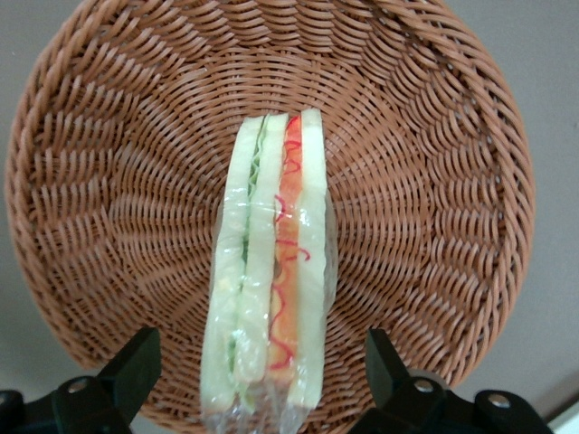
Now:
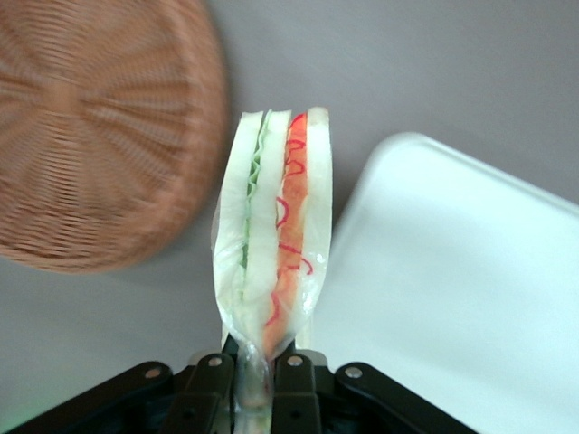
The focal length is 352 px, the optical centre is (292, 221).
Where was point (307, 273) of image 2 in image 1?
moved
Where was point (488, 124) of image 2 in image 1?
out of view
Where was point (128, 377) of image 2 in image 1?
on the gripper
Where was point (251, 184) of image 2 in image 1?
moved
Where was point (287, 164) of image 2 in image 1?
moved
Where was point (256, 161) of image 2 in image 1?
moved
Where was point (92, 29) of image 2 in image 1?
[335, 160]
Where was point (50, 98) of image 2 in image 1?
hidden
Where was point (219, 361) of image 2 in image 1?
on the gripper
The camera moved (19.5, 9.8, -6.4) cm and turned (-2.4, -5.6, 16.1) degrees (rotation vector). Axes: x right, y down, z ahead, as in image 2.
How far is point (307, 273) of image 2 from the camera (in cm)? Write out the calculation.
In image 1: it moved, so can't triangulate
Estimated depth ~ 13.1 cm
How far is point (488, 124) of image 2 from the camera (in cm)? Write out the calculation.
In image 1: out of view, so can't triangulate
Estimated depth ~ 28.6 cm
